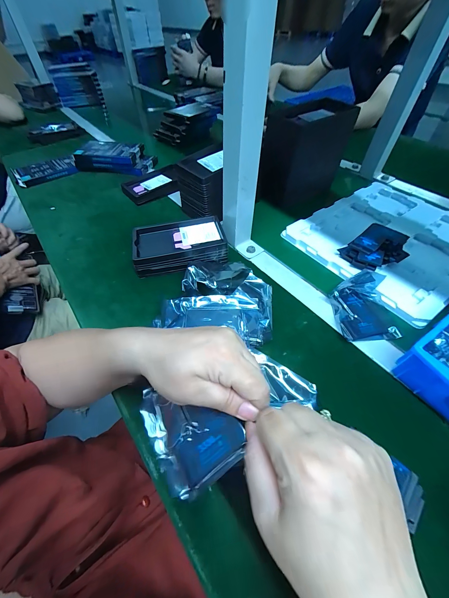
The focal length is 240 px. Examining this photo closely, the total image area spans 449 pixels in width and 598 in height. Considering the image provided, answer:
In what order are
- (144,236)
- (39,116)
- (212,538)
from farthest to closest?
(39,116)
(144,236)
(212,538)

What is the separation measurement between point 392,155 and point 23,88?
5.336 feet

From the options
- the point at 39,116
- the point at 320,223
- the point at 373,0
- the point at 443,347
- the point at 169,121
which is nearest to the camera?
the point at 443,347

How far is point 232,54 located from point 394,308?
39.6cm

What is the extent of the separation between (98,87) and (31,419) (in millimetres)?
1518

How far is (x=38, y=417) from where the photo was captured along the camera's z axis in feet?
0.81

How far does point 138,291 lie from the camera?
393 mm

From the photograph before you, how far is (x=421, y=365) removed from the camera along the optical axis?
271mm

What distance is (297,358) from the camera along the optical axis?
33.0cm

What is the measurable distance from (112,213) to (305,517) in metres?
0.61

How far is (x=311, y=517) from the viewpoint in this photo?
0.350 feet

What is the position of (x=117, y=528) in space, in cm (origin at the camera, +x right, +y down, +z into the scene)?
(-10.8, 23.2, 22.8)

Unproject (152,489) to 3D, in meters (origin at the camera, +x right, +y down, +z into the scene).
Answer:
(-0.089, 0.235, 0.282)

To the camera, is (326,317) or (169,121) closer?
(326,317)

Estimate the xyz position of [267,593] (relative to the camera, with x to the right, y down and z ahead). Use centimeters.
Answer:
(3.4, 23.8, 18.8)

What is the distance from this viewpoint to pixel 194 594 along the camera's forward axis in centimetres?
23.2

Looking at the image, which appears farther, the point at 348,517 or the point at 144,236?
the point at 144,236

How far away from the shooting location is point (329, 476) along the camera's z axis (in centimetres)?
11.2

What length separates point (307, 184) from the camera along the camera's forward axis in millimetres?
590

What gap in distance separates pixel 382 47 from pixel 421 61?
683 millimetres

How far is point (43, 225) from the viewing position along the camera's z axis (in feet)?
1.69

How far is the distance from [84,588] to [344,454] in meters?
0.23

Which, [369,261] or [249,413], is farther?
[369,261]
